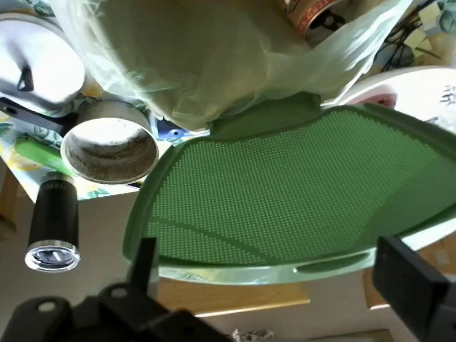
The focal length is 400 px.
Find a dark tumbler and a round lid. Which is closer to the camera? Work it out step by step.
Dark tumbler: at (54, 215), depth ~ 73.8 cm
Round lid: at (52, 66), depth ~ 57.9 cm
Depths: 57.9 < 73.8
Answer: round lid
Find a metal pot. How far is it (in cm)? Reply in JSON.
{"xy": [108, 171], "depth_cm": 77.4}
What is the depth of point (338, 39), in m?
0.347
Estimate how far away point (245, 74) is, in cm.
38.3
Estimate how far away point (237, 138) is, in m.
0.399
